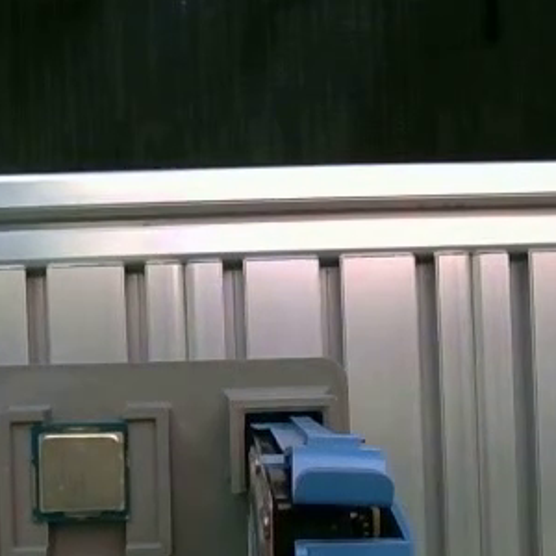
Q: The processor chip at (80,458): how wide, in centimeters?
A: ~3.4 cm.
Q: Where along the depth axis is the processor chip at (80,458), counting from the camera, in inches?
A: ~10.8 in.
